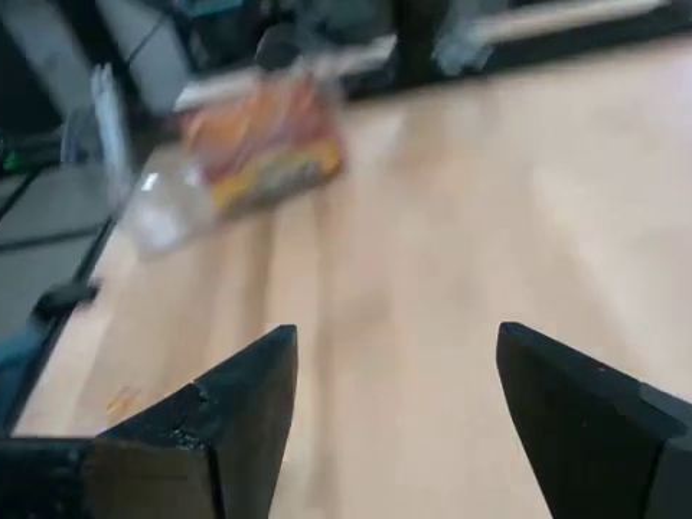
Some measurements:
Input: What is the true 3D distance from point [118, 330] to point [123, 310]? I need it in centimetres. No need to be exact. Digits only.
Output: 2
Input: What is the depth value of point [142, 281]? I need it in centimetres. No need to be exact. Digits only.
Output: 42
Input: Compare the depth of point [120, 159] and point [123, 310]; which is closer to the camera?
Output: point [123, 310]
